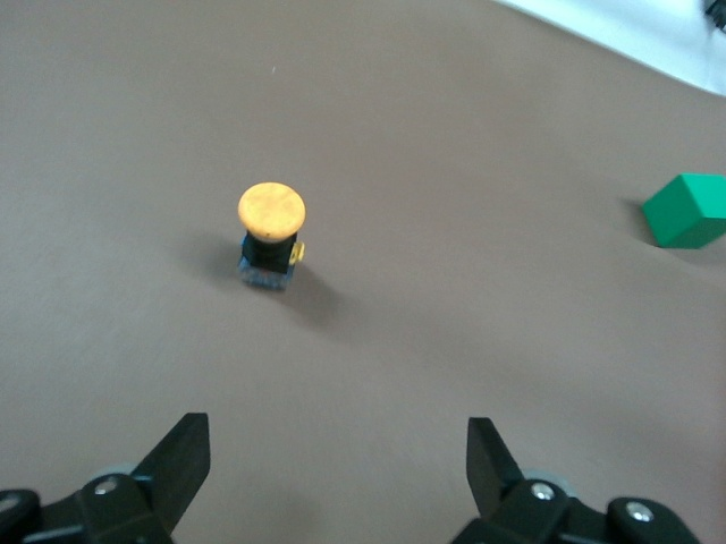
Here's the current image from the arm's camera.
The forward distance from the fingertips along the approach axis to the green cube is 226 mm.
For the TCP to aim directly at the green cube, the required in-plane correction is 289 mm right and 99 mm up.
